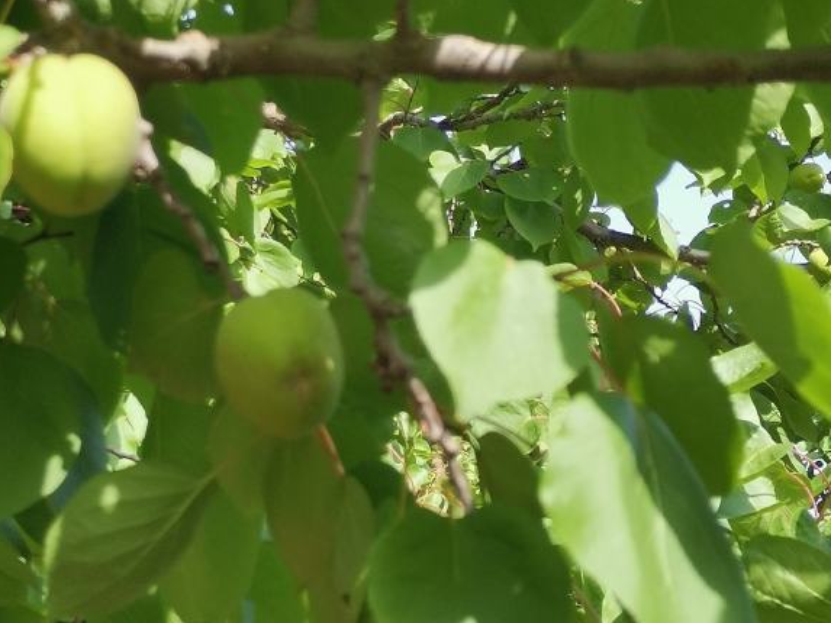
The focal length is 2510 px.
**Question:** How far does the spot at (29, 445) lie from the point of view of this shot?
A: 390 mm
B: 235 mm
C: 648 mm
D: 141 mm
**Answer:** C

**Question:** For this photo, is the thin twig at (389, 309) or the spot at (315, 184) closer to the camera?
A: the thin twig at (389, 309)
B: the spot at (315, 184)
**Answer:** A

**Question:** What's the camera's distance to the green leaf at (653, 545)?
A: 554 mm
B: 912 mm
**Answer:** A

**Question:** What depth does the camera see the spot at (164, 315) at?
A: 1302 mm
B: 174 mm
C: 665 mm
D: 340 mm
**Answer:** C

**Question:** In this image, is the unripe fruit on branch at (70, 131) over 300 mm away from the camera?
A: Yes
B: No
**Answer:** A

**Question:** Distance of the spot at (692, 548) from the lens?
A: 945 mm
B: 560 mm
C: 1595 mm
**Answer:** B

